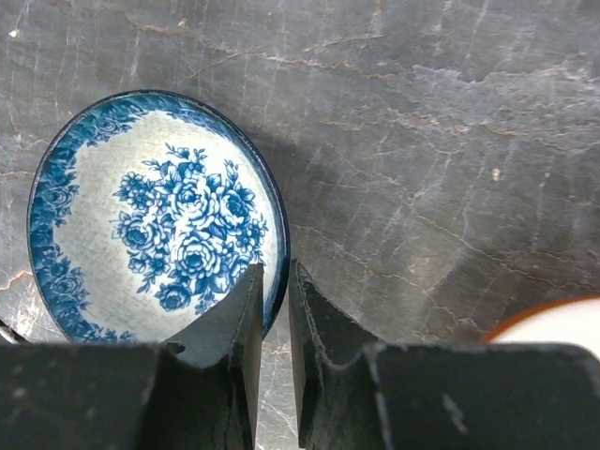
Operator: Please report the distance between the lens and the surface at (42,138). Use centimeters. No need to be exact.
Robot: 23
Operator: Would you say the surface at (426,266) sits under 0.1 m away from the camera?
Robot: no
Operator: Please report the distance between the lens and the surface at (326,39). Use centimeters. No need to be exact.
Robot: 19
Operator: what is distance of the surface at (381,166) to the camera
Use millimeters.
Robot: 192
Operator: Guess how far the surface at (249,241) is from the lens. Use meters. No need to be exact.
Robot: 0.17
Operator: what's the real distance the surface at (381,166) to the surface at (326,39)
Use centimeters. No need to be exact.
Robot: 6
